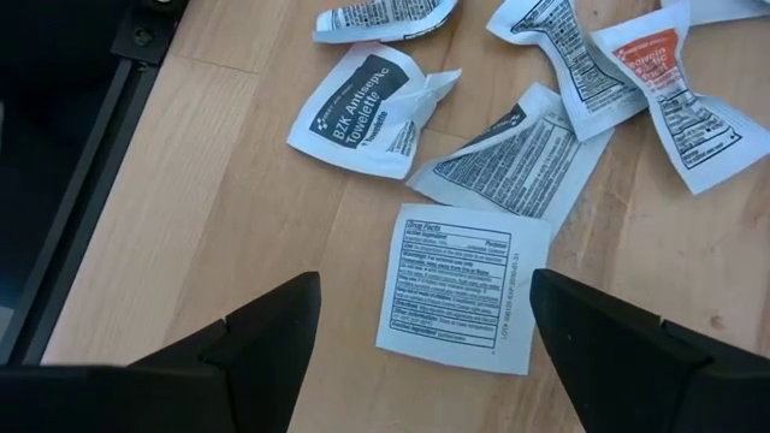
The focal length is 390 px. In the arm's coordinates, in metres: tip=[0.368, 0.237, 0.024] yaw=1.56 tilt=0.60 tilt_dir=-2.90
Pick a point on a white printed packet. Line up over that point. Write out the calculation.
White printed packet: pixel (469, 254)
Spot straight below the gripper: (431, 285)
Error right in the image ~ 0.013 m
Error up in the image ~ 0.010 m
Image right, in the arm's axes = (cos(yaw), sin(yaw)) = (cos(1.56), sin(1.56)) = (0.011, 1.000)
Image up, in the arm's axes = (-sin(yaw), cos(yaw)) = (-1.000, 0.011)
Move = error right * image right + error up * image up = 0.013 * (0.011, 1.000) + 0.010 * (-1.000, 0.011) = (-0.010, 0.013) m
New position = tip + move = (0.368, 0.237) + (-0.010, 0.013) = (0.358, 0.250) m
Length of the move = sqrt((-0.010)**2 + 0.013**2) = 0.016 m
Already lined up (within 0.02 m)? 0.016 < 0.02, so yes
